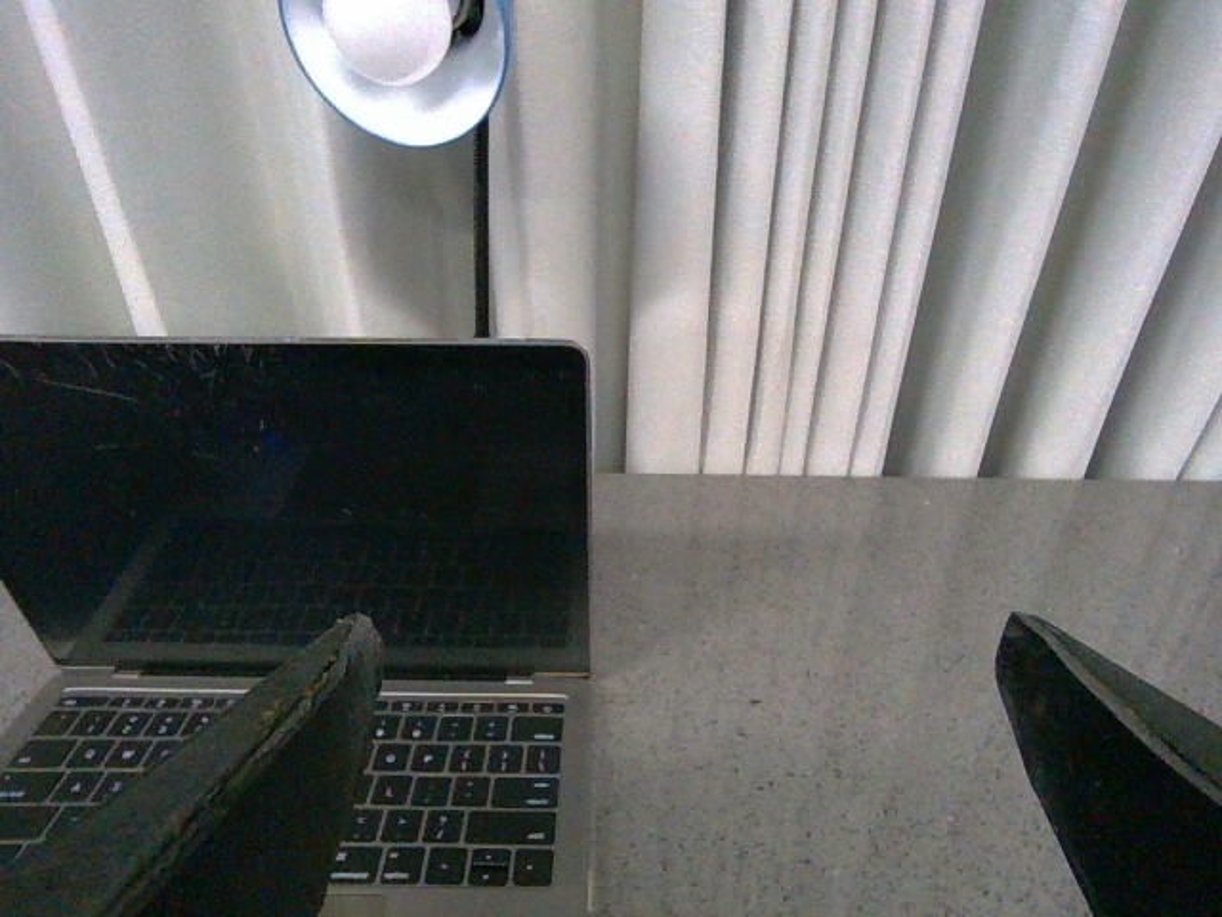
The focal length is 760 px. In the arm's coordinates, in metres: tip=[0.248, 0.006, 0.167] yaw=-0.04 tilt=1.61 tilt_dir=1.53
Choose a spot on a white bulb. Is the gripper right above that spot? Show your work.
White bulb: at (392, 39)
Where the gripper would land: below the image
Offset right in the image ≈ -0.109 m
Offset up in the image ≈ 0.327 m
Image right, in the arm's axes = (cos(yaw), sin(yaw)) = (cos(-0.04), sin(-0.04)) = (0.999, -0.040)
Image up, in the arm's axes = (-sin(yaw), cos(yaw)) = (0.040, 0.999)
Move = offset right * image right + offset up * image up = -0.109 * (0.999, -0.040) + 0.327 * (0.040, 0.999) = (-0.096, 0.331) m
Goal = tip + move = (0.248, 0.006) + (-0.096, 0.331) = (0.152, 0.337) m
Distance to move = sqrt((-0.096)^2 + 0.331^2) = 0.345 m
Lined up (within 0.02 m)? 0.345 >= 0.02, so no
